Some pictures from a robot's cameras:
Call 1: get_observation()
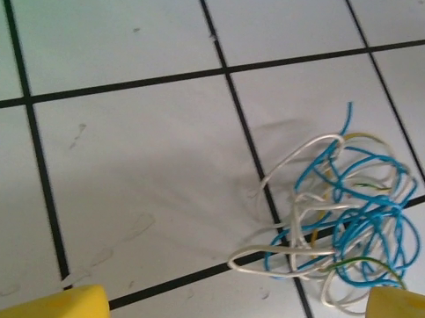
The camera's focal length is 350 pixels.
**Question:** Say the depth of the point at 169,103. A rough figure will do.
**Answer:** 18 cm

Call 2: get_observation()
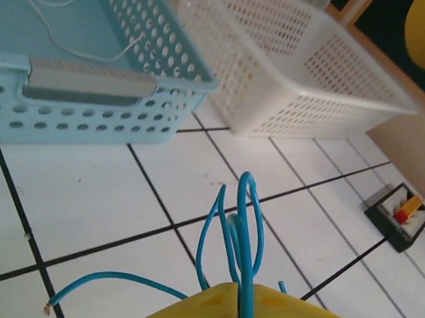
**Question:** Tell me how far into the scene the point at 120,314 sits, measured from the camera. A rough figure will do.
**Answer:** 21 cm

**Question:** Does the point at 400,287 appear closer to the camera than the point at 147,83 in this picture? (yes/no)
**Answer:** no

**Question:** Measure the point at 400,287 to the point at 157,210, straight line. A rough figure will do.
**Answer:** 29 cm

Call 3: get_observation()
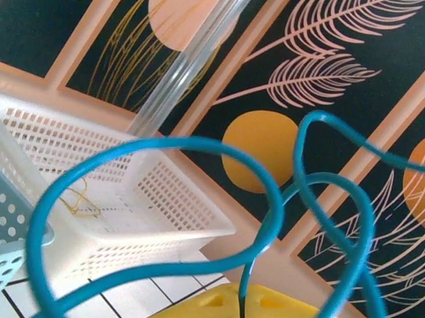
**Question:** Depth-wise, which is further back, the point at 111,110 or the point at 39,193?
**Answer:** the point at 111,110

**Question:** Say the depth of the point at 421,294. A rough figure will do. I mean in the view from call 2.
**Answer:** 39 cm

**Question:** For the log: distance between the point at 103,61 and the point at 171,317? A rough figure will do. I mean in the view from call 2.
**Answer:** 34 cm

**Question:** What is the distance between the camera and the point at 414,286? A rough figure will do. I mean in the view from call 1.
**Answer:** 18 cm

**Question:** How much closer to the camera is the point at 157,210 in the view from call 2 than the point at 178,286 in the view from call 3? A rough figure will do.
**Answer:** 24 cm

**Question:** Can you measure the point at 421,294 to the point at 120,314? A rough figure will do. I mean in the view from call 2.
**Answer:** 35 cm

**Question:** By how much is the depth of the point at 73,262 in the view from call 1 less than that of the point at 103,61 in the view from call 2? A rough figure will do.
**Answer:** 22 cm

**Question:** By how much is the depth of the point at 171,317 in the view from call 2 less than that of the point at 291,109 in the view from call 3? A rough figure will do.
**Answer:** 64 cm

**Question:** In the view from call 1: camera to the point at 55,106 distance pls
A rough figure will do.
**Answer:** 17 cm

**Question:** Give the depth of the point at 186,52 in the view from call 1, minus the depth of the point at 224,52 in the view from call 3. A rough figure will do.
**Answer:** -60 cm

